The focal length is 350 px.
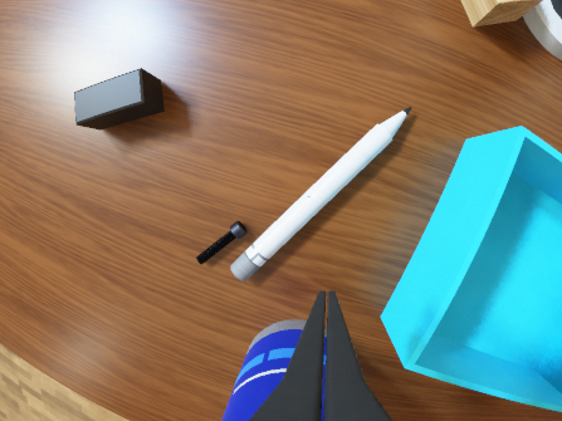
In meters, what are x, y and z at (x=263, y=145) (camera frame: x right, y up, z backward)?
(-0.011, 0.038, -0.202)

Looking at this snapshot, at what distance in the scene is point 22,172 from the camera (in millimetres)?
222

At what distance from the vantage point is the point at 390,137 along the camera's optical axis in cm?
18.4

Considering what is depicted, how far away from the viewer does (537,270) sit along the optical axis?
189 mm

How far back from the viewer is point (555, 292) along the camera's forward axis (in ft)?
0.619

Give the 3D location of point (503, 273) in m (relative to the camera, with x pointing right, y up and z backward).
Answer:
(0.142, -0.042, -0.192)

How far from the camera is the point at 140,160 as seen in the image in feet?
0.691

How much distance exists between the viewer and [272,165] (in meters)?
0.203

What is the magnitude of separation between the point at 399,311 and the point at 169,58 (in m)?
0.207

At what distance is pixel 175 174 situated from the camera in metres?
0.209

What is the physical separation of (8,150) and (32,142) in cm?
3.1

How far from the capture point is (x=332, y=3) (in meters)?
0.190

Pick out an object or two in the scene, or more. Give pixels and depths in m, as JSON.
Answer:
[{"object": "bolt", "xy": [223, 241], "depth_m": 0.202}, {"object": "bin", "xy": [523, 277], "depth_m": 0.190}, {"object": "marker", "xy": [317, 196], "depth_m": 0.189}, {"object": "block", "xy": [118, 99], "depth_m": 0.177}]

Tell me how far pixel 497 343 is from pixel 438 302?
0.353 ft
